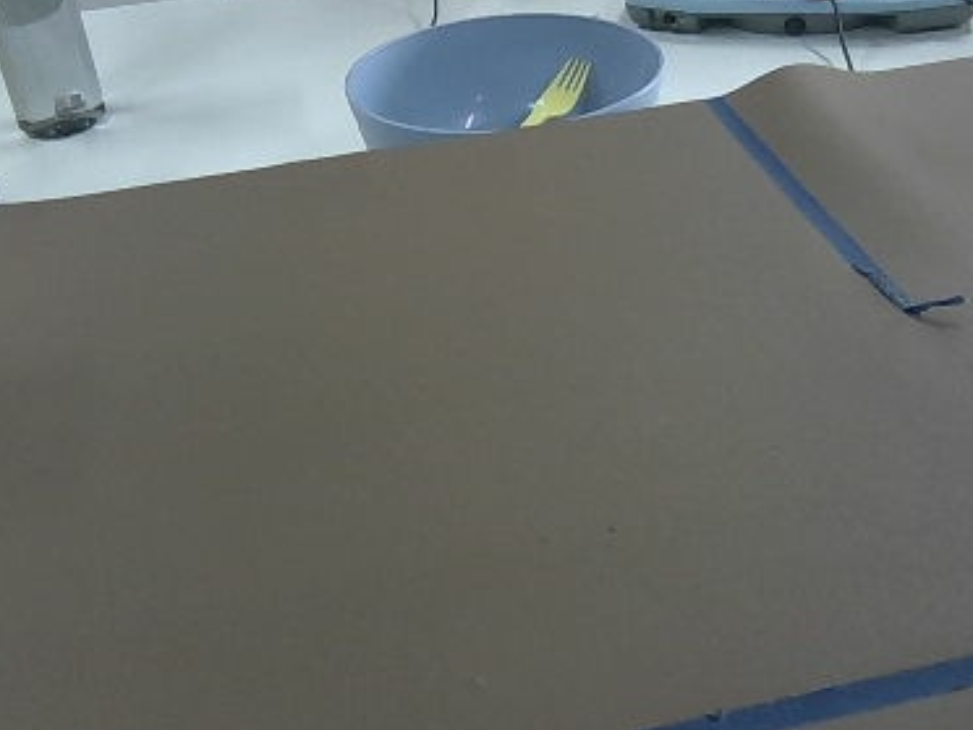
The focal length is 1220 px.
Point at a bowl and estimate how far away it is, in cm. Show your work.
Pixel: (461, 79)
Edges: (349, 95), (660, 50)
Apparent span = √((660 − 349)² + (95 − 50)²) = 314 px
Actual span ≈ 19.4 cm
Depth = focal length × actual span / apparent span = 1220 × 19.4 / 314 = 75.4 cm
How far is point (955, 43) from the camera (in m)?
0.96
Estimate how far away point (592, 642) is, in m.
0.35
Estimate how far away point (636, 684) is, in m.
0.34
